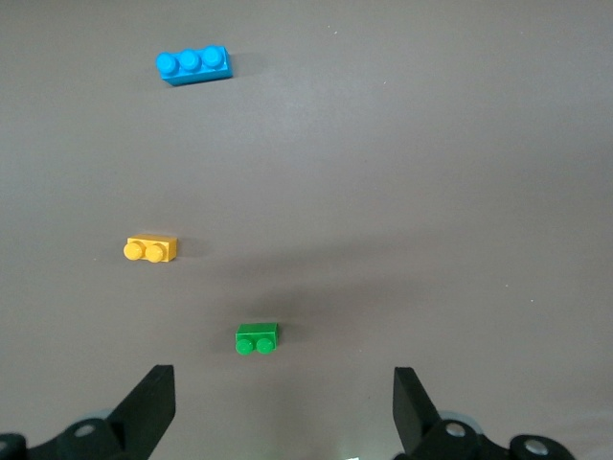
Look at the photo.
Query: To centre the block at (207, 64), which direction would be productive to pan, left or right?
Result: left
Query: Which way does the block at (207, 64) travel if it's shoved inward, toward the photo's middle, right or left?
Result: right
